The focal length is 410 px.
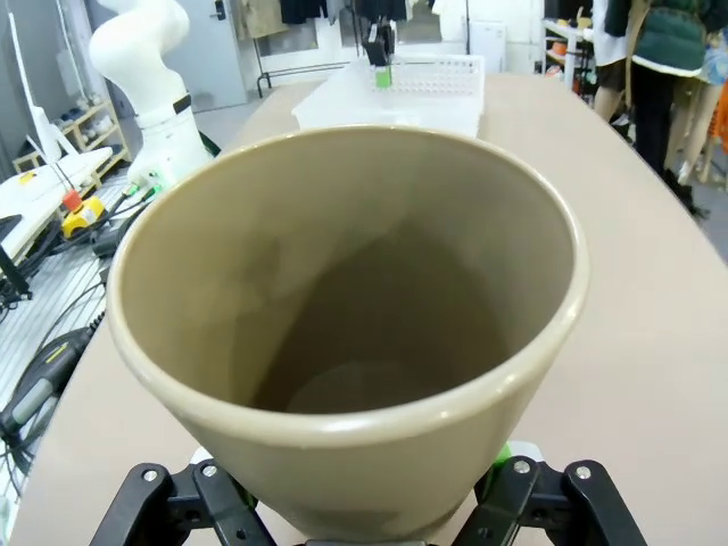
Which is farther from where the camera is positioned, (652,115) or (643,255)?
(652,115)

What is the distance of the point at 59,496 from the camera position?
0.669ft

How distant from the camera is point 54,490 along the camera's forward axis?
0.678 feet

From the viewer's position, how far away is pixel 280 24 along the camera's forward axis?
9.985 ft

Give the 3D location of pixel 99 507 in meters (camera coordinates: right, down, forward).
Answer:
(-0.172, 0.142, 0.201)

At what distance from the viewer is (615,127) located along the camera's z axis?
2.22 meters

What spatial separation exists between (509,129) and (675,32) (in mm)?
1306

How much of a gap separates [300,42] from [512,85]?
10.973 feet

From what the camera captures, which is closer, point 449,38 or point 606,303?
point 606,303

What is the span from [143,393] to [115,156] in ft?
10.45

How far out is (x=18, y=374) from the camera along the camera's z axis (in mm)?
469

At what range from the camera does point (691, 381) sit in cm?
22.0

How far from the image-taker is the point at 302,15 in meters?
3.01

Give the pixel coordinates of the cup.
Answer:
(341, 340)

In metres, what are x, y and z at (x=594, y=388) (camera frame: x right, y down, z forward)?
(0.147, 0.064, 0.233)

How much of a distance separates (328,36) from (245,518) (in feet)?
12.97

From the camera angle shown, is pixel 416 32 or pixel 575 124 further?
pixel 416 32

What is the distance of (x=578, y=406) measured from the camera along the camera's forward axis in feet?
0.74
